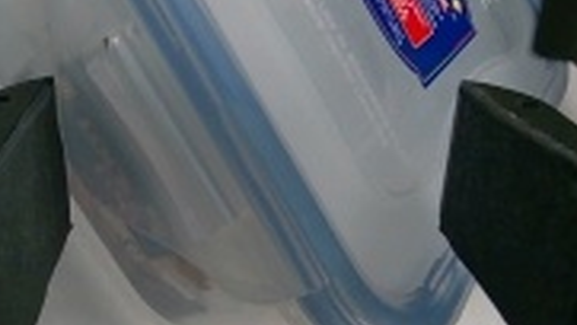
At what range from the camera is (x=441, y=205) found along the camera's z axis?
9.9 cm

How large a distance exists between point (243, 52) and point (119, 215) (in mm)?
32

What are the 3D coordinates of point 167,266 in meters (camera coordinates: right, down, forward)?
(-0.018, 0.015, 0.098)

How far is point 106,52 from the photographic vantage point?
0.250 ft

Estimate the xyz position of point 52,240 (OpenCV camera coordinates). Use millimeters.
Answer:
(-30, 10, 84)

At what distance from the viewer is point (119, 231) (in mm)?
101

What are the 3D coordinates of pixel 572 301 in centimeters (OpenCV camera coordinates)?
(2.8, 1.4, 7.2)

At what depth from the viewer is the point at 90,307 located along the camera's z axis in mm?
118

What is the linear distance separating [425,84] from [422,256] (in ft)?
0.09

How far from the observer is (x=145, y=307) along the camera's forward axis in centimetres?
12.7

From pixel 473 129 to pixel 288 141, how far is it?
25 millimetres

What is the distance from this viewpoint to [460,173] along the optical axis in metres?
0.09

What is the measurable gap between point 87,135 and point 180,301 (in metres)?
0.03

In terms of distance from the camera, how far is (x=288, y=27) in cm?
8.7

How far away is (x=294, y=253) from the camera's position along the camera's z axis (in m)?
0.08

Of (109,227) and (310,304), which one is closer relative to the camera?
(310,304)

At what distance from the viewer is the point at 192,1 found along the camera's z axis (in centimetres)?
7.4

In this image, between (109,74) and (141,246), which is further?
(141,246)

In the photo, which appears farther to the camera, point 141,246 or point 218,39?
point 141,246

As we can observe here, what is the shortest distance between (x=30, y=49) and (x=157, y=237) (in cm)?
3.4

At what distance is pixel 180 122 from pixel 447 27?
60 millimetres
